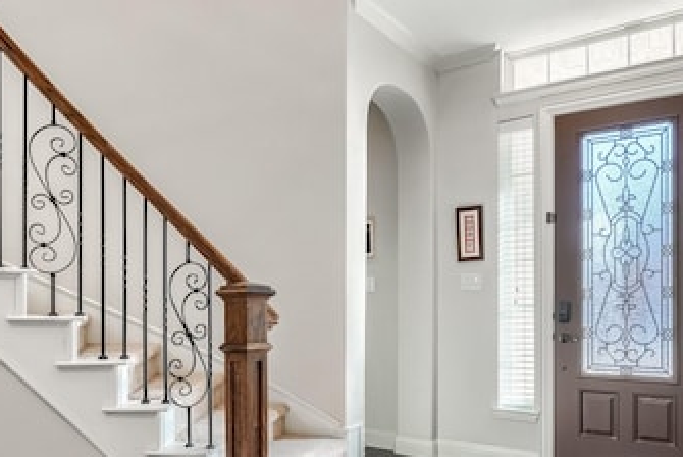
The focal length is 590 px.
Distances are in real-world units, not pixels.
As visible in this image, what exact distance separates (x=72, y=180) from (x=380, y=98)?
7.03ft

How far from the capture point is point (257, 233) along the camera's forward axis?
11.9 feet

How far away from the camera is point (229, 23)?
3.84 metres

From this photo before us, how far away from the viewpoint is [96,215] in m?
4.11

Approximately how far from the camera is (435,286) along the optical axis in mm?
4150

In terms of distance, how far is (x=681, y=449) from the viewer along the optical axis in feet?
10.5

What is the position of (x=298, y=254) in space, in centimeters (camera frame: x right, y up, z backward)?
(-25, -16, -350)

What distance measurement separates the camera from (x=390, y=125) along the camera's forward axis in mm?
4379

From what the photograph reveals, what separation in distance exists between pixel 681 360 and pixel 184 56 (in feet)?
11.5

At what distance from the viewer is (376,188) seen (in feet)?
14.9

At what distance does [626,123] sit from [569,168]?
40cm

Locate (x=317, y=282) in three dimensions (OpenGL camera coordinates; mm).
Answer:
(-137, -322, -3426)

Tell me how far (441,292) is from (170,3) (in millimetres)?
2576

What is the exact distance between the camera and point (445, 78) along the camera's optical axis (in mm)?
4344

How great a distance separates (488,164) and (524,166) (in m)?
0.24

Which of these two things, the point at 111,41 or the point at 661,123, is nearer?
the point at 661,123

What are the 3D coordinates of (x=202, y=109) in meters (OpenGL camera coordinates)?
(-0.86, 0.72, -3.87)

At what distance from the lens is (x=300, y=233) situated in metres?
3.50

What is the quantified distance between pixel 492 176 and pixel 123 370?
2.69 meters
